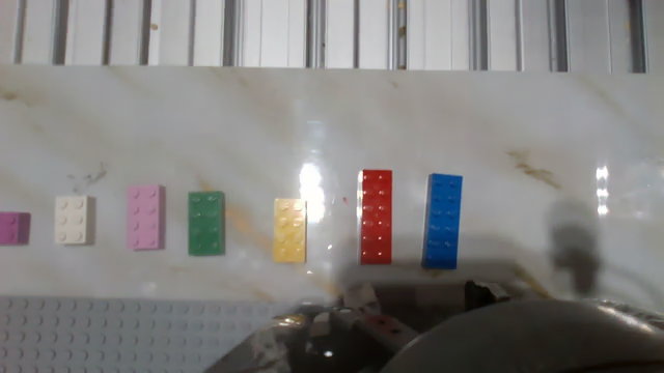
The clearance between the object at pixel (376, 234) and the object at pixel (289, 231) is 0.028 m.
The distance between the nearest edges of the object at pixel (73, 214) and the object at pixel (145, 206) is 0.017 m.
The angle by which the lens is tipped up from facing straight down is 7 deg.
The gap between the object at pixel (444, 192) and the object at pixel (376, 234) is 0.016 m.
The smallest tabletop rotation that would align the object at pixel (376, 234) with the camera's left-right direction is 89 deg.
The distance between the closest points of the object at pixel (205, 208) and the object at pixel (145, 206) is 0.013 m.
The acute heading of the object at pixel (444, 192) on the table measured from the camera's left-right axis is 85 deg.
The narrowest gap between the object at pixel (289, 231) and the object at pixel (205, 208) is 0.024 m.
